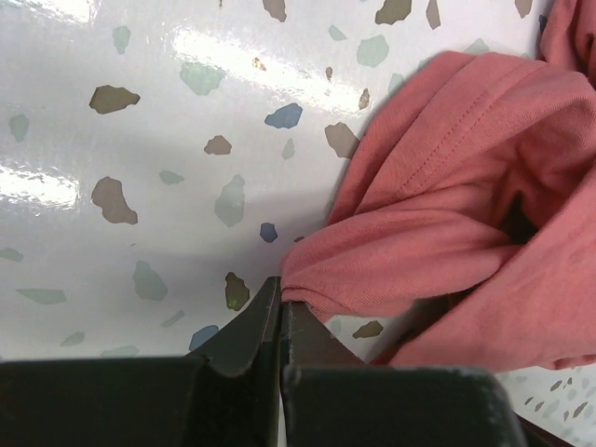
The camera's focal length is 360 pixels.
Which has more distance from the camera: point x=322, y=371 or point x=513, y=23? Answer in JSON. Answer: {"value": "point x=513, y=23"}
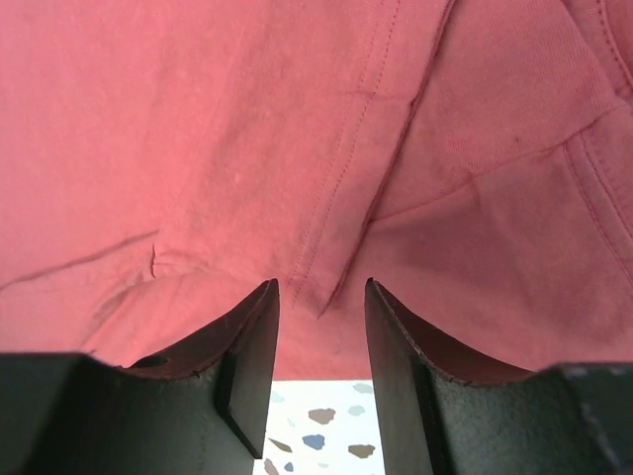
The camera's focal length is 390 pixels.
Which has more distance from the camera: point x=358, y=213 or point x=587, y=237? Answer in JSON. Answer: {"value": "point x=358, y=213"}
